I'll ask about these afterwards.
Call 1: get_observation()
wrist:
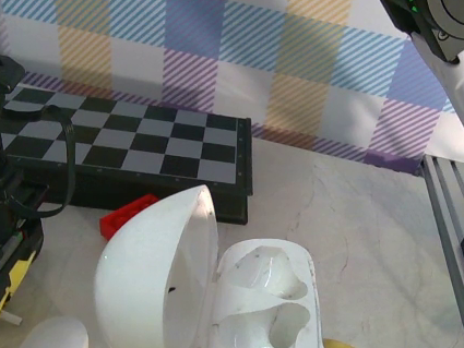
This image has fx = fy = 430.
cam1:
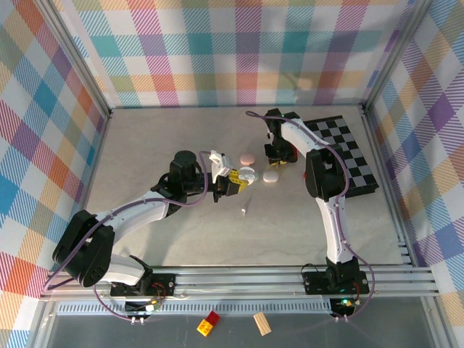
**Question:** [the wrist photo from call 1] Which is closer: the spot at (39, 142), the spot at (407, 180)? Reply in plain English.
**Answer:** From the camera's viewpoint, the closer of the spot at (39, 142) and the spot at (407, 180) is the spot at (39, 142).

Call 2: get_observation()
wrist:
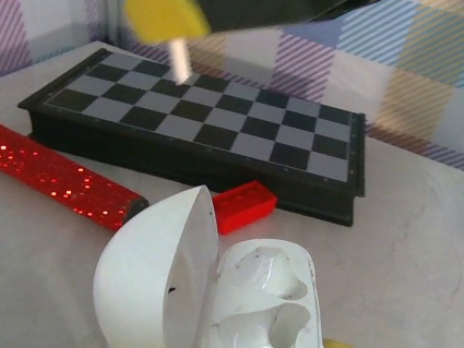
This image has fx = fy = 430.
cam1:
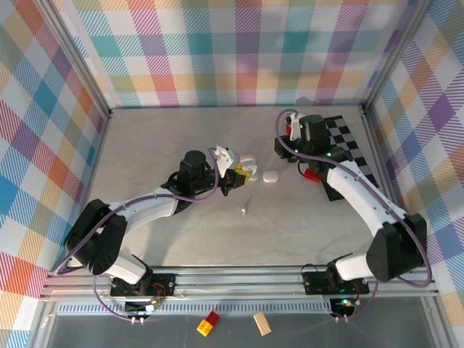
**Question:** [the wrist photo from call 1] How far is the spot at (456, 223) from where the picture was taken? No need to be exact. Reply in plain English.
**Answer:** Seen from the camera, the spot at (456, 223) lies at a depth of 524mm.

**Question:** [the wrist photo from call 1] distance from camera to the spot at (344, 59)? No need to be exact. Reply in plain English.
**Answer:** The spot at (344, 59) has a depth from the camera of 640mm.

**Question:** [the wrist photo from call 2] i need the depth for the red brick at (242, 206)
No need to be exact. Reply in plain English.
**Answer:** The red brick at (242, 206) is at a depth of 399mm.

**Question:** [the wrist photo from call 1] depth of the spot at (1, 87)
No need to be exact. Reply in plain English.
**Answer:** The spot at (1, 87) has a depth from the camera of 234mm.

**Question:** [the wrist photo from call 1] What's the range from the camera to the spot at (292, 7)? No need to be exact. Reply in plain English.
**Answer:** Along the camera's viewing axis, the spot at (292, 7) is 623mm out.

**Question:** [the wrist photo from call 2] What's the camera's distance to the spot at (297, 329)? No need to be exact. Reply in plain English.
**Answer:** The spot at (297, 329) sits 72mm from the camera.

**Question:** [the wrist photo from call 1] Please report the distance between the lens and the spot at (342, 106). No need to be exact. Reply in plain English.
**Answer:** Along the camera's viewing axis, the spot at (342, 106) is 674mm out.

